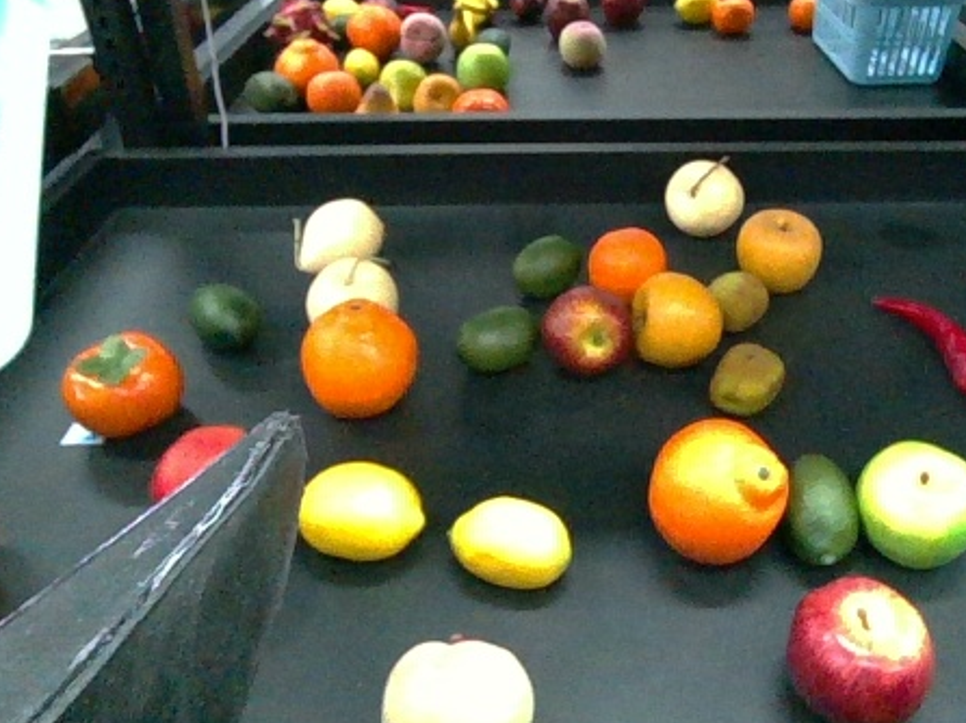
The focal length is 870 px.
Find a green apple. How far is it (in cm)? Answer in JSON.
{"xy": [919, 501], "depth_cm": 57.9}
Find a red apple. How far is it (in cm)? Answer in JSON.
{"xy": [856, 650], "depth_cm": 47.9}
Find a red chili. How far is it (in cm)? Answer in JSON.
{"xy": [938, 340], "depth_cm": 80.0}
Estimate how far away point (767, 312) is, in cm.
86.8
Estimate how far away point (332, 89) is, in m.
1.259
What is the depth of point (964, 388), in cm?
74.7
